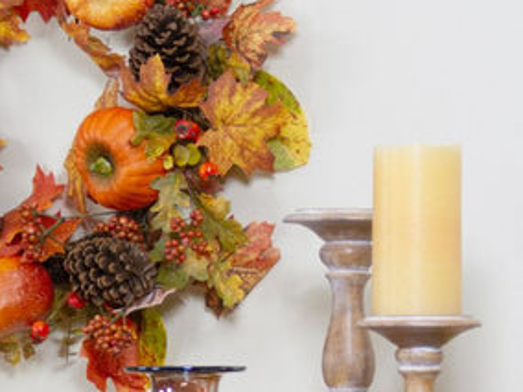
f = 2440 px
depth order the fall harvest wreath at <135, 127> vs the white candle at <417, 230> - farther: the fall harvest wreath
the fall harvest wreath at <135, 127> to the white candle at <417, 230> dist: 42 cm
viewer distance to pixel <162, 293>: 235 cm
shallower of pixel <52, 115> and pixel <190, 391>: pixel <190, 391>
sensor-to-pixel <476, 205> distance: 225 cm
direct distance pixel <476, 205>–pixel <162, 293>: 31 cm
